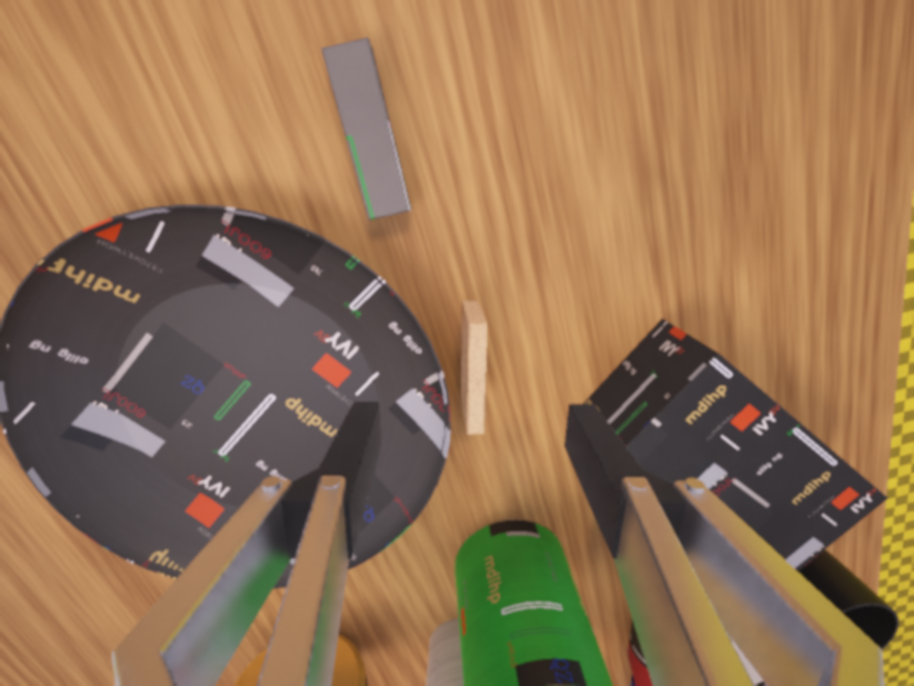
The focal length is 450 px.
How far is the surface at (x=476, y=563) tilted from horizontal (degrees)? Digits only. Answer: 90
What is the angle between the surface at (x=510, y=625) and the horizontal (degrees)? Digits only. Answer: 90
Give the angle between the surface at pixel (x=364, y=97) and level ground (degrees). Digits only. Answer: 0
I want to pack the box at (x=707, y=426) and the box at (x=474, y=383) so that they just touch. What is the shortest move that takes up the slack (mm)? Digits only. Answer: 62
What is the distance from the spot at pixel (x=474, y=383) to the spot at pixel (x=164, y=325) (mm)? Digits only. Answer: 162
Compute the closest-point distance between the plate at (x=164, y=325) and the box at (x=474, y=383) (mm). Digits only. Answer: 7
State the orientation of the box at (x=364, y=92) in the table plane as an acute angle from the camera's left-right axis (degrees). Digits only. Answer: 78
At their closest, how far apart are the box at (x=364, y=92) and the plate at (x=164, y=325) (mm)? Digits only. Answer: 17
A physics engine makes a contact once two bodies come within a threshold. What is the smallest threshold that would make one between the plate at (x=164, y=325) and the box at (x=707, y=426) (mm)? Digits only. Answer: 78
